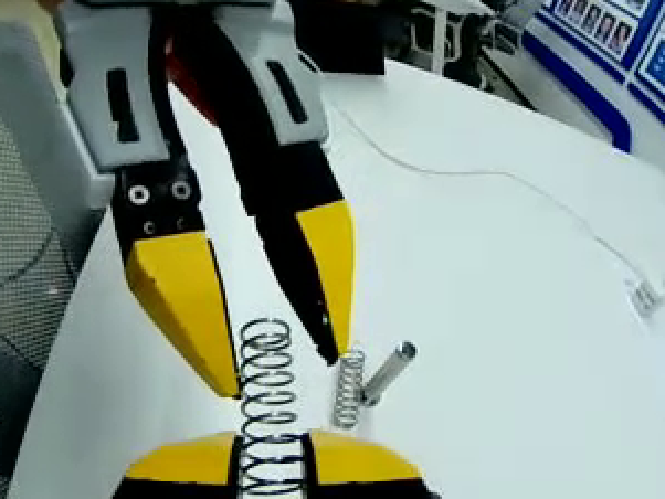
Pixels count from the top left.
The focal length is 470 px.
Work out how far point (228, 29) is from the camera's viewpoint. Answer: about 14.2 centimeters
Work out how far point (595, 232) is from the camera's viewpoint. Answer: about 58.1 centimeters
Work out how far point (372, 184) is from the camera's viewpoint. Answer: about 47.0 centimeters
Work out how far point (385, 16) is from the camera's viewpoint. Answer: about 59.6 centimeters
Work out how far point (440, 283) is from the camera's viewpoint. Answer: about 39.6 centimeters
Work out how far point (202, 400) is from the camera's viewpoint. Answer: about 25.2 centimeters
